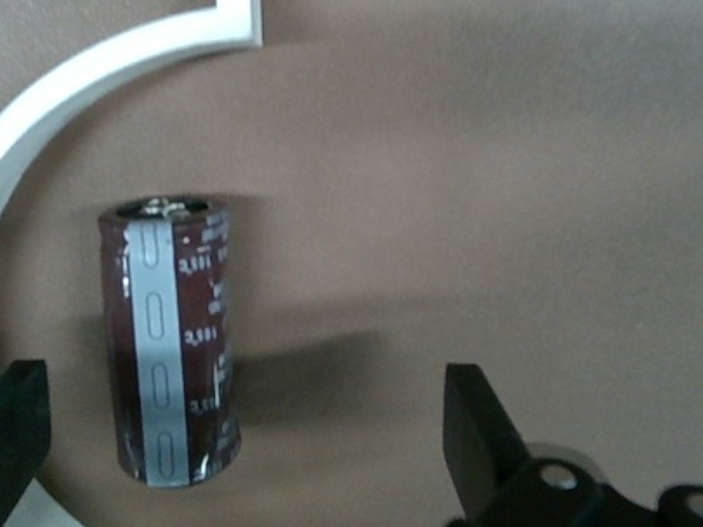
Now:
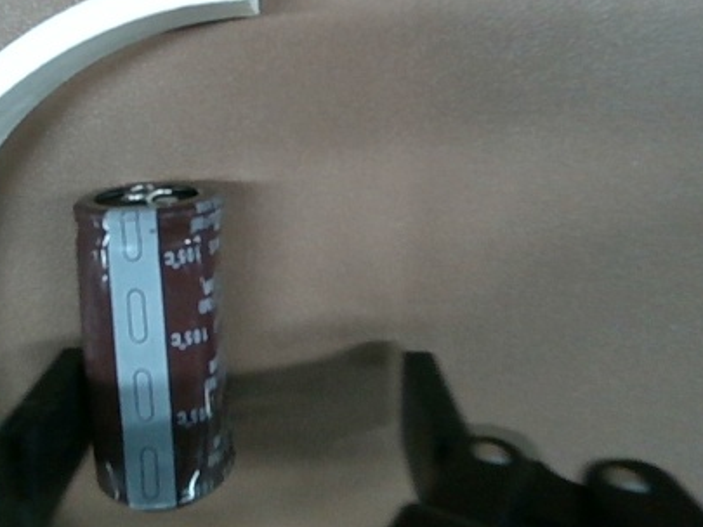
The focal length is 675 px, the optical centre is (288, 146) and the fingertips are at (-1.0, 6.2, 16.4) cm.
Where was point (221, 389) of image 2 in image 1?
[229, 380]
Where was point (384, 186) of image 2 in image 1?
[377, 198]
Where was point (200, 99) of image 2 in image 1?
[210, 121]
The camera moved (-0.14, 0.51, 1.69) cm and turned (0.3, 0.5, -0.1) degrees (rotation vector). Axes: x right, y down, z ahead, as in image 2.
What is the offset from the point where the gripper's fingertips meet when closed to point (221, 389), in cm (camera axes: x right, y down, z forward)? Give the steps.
Match in image 1: (229, 380)
Lens distortion: small
Without the rotation = (229, 380) rotated by (-0.3, -0.5, 0.1) degrees = (223, 384)
Disparity in y = 384 - 389 = -5 px, too small to triangulate
Depth by eye ~ 13.9 cm
Right of the camera = (x - centre x) * depth / focal length = (221 - 288) * 13.9 / 675 = -1.4 cm
Down from the camera = (y - centre y) * depth / focal length = (389 - 146) * 13.9 / 675 = 5.0 cm
Offset = (right, down, depth) - fingertips = (-1.4, 5.0, 13.9) - (-1.0, 6.2, 16.4) = (-0.4, -1.2, -2.5) cm
Between the fingers? maybe
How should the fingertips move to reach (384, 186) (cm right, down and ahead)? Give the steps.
Match in image 1: (377, 198)
Lens distortion: small
Without the rotation = (377, 198) rotated by (-0.3, -0.5, 0.1) degrees = (371, 202)
Disparity in y = 202 - 186 = 16 px
Pixels from centre = 202 - 146 = 56 px
Depth = (focal length * move down - pixels from centre * move ahead) / disparity = (675 * 0.51 - 56 * 1.69) / 16 = (344.25 - 94.64) / 16 = 249.61 / 16 = 15.6 cm
Right of the camera = (x - centre x) * depth / focal length = (384 - 288) * 15.6 / 675 = 2.2 cm
Down from the camera = (y - centre y) * depth / focal length = (186 - 146) * 15.6 / 675 = 0.9 cm
Offset = (right, down, depth) - fingertips = (2.2, 0.9, 15.6) - (-1.0, 6.2, 16.4) = (3.2, -5.3, -0.8) cm
Between the fingers? no
